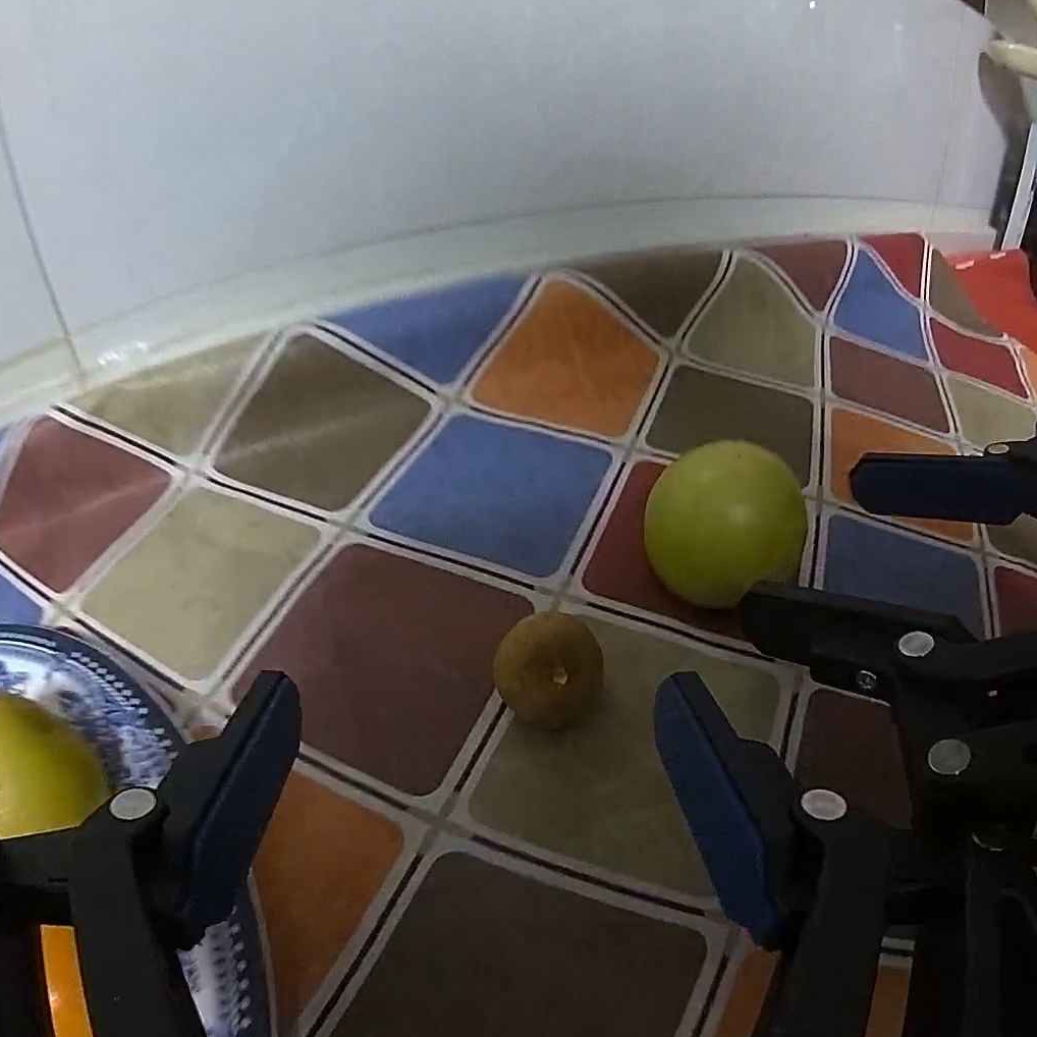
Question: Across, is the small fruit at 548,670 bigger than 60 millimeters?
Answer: no

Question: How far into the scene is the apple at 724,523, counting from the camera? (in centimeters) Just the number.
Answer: 16.0

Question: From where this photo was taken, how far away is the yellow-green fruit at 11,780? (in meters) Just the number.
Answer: 0.100

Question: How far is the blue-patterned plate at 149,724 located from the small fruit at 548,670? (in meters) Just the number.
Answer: 0.105

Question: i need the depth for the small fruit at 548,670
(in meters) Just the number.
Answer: 0.145

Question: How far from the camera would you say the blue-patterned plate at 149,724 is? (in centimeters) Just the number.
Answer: 14.3

